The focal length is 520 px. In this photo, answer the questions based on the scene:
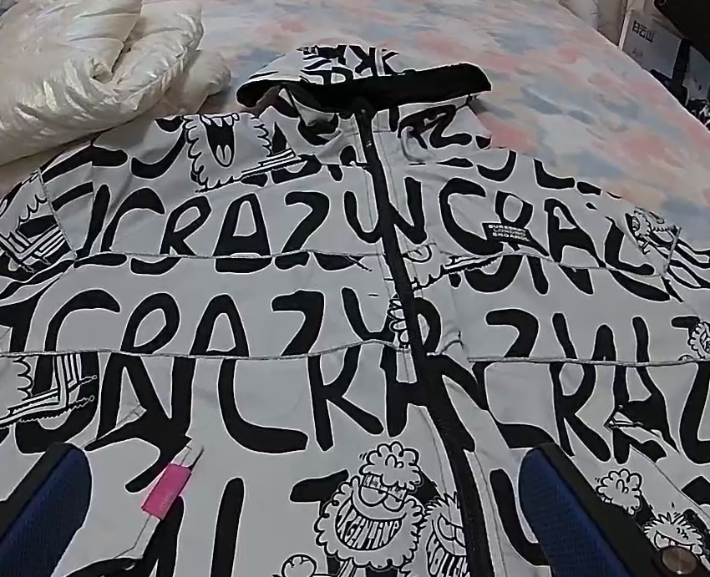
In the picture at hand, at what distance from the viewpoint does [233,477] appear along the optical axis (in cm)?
24.9

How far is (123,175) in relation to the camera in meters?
0.40

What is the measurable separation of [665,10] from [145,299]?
1264mm

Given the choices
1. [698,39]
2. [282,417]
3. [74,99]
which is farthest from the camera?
[698,39]

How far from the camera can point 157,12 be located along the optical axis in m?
0.49

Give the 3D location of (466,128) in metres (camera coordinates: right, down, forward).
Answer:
(0.122, -0.171, 0.527)

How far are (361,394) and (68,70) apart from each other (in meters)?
0.35

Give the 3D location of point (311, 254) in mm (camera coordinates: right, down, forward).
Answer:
(-33, -26, 396)

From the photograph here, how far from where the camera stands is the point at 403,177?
0.48 meters

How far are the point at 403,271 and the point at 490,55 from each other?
20.06 inches

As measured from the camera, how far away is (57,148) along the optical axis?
39.2cm

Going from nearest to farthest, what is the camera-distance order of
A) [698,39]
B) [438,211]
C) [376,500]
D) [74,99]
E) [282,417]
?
[376,500] → [282,417] → [74,99] → [438,211] → [698,39]

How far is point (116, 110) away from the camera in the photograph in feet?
1.22

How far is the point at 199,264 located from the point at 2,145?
216mm

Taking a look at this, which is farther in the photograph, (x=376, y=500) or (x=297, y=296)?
(x=297, y=296)

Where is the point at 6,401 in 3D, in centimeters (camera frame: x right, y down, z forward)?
(-22.2, 7.2, 27.1)

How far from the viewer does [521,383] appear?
12.49 inches

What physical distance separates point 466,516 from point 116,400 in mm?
213

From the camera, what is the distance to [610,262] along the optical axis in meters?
0.41

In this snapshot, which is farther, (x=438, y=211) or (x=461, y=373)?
(x=438, y=211)

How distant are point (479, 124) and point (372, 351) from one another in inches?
12.77

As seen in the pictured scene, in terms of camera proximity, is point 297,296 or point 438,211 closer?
point 297,296

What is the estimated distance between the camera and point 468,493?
0.25m
